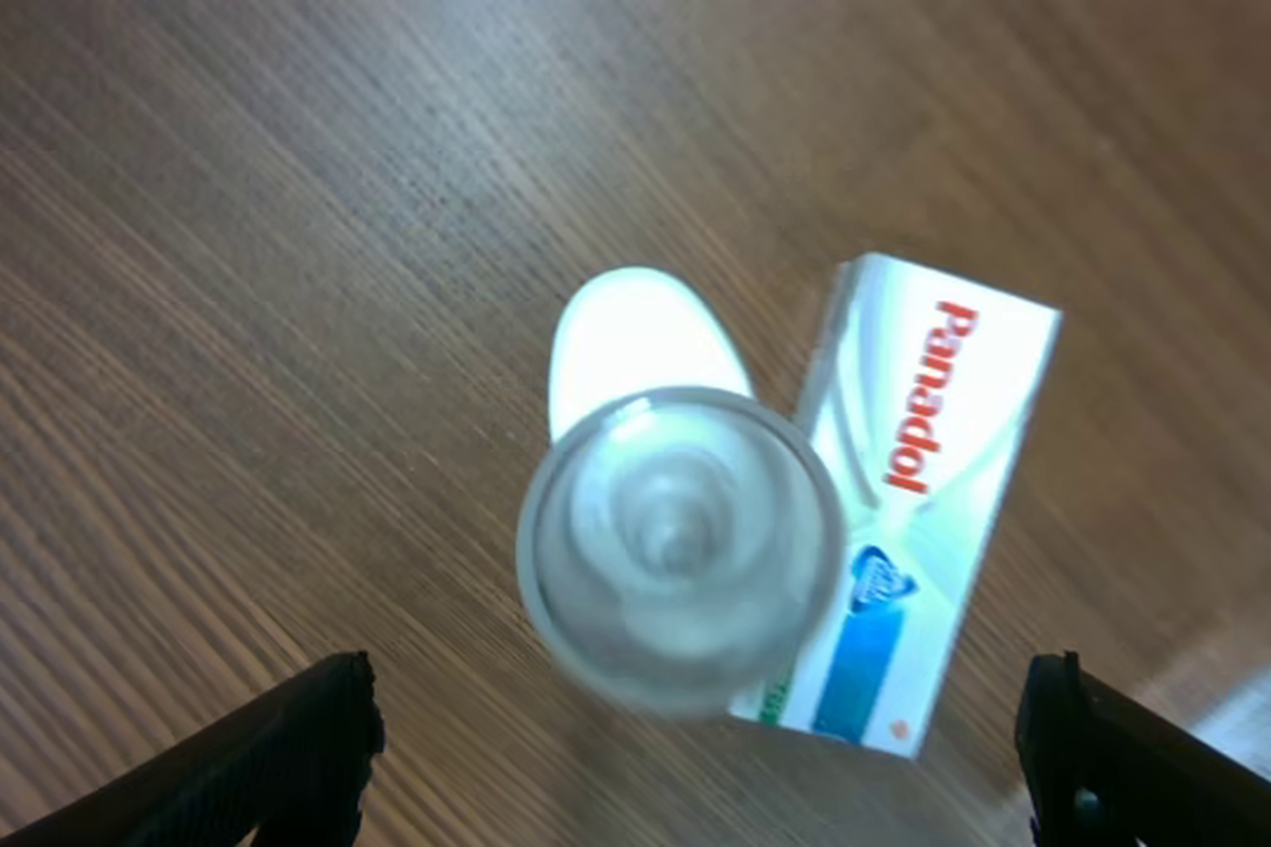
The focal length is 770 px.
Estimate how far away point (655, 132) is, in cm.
20.2
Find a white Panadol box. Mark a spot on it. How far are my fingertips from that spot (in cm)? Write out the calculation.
Where the fingertips would meet: at (696, 695), depth ≈ 9.5 cm
White Panadol box: at (933, 349), depth ≈ 18.7 cm
Forward = object depth - fingertip depth = 18.7 - 9.5 = 9.2 cm
Right of the fingertips ≈ 5.7 cm
Down from the fingertips ≈ -5.2 cm
Straight-line distance = √(forward² + right² + down²) = √(9.2² + 5.7² + (-5.2)²) = 12.0 cm
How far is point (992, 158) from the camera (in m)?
0.209
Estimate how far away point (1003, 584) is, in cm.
21.8
